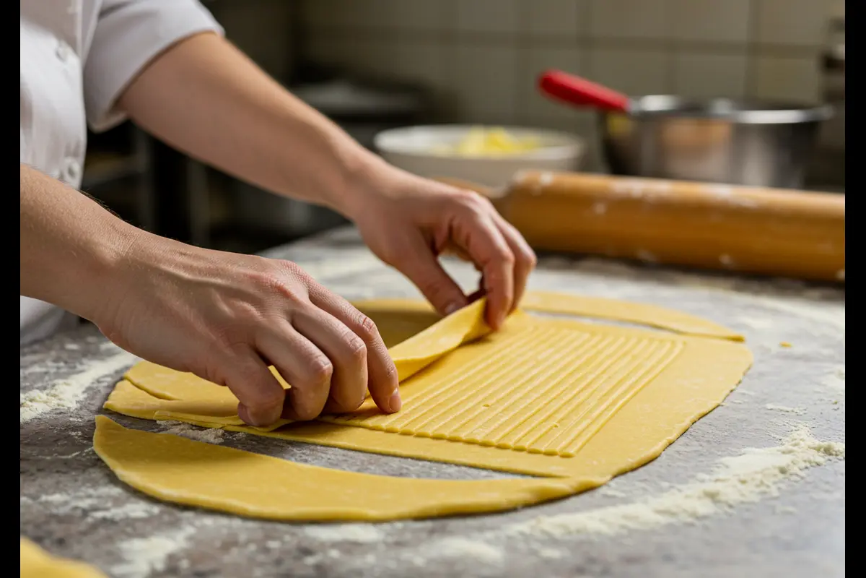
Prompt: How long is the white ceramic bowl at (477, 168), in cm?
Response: About 19 cm.

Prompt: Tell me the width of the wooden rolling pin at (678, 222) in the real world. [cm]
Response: About 7 cm.

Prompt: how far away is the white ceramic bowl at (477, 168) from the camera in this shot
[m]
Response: About 1.36 m.

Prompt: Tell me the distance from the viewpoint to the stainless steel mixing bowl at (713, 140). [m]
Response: About 1.33 m.

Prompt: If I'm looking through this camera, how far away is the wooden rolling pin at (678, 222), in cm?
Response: About 121 cm.

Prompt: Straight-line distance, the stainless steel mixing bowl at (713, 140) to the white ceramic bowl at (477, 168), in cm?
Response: About 21 cm.

